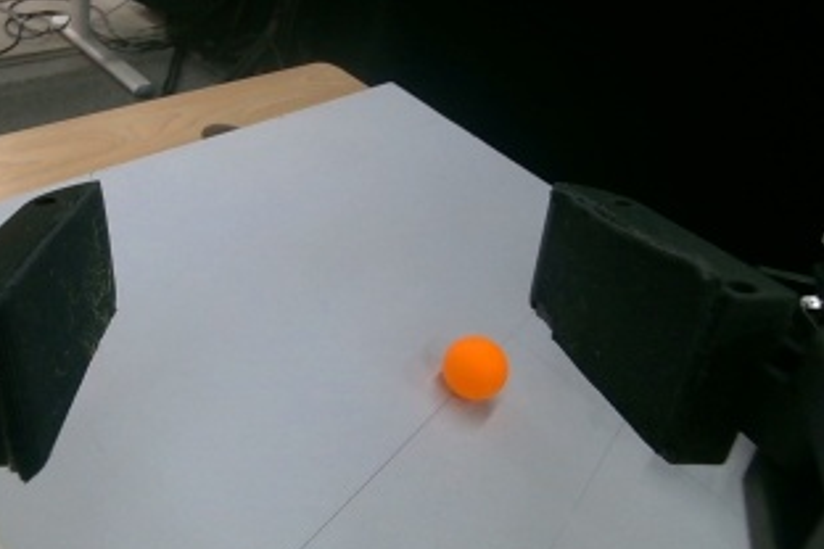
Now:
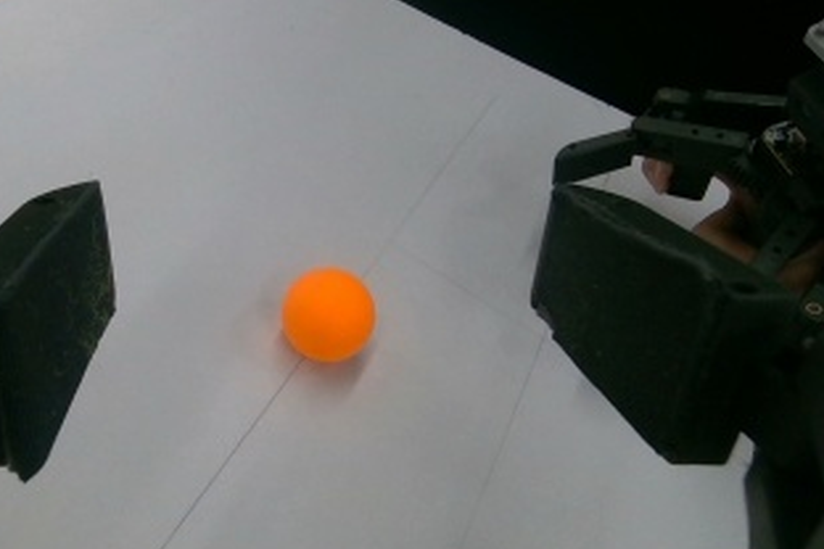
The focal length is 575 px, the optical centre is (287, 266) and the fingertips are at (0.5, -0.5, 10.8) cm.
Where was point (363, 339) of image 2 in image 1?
[498, 386]
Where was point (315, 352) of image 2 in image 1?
[463, 390]
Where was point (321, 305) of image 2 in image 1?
[471, 358]
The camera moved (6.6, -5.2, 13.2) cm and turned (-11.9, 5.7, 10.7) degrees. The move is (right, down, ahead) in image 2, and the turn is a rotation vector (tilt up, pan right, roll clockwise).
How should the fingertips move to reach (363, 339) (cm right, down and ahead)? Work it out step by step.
Match in image 1: (498, 386)
Lens distortion: small
With the camera's turn undone = (498, 386) rotated by (11.9, -5.7, -10.7) degrees = (440, 230)
Disparity in y = 230 - 339 = -109 px
Pixels from centre = 230 - 266 = -36 px
Depth = (focal length · move down - pixels from centre · move ahead) / disparity = (575 · (-5.2) - (-36) · 13.2) / (-109) = (-2990 - (-475.2)) / (-109) = -2514.8 / (-109) = 23.1 cm
Right of the camera = (x - centre x) · depth / focal length = (363 - 287) · 23.1 / 575 = 3.1 cm
Down from the camera = (y - centre y) · depth / focal length = (339 - 266) · 23.1 / 575 = 2.9 cm
From the fingertips = (right, down, depth) - fingertips = (3.1, 2.9, 23.1) - (0.5, -0.5, 10.8) = (2.6, 3.4, 12.3) cm
Between the fingers? no
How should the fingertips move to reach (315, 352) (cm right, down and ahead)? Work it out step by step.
Match in image 1: (463, 390)
Lens distortion: small
With the camera's turn undone = (463, 390) rotated by (11.9, -5.7, -10.7) degrees = (408, 240)
Disparity in y = 240 - 352 = -112 px
Pixels from centre = 240 - 266 = -26 px
Depth = (focal length · move down - pixels from centre · move ahead) / disparity = (575 · (-5.2) - (-26) · 13.2) / (-112) = (-2990 - (-343.2)) / (-112) = -2646.8 / (-112) = 23.6 cm
Right of the camera = (x - centre x) · depth / focal length = (315 - 287) · 23.6 / 575 = 1.1 cm
Down from the camera = (y - centre y) · depth / focal length = (352 - 266) · 23.6 / 575 = 3.5 cm
From the fingertips = (right, down, depth) - fingertips = (1.1, 3.5, 23.6) - (0.5, -0.5, 10.8) = (0.6, 4.0, 12.8) cm
Between the fingers? no
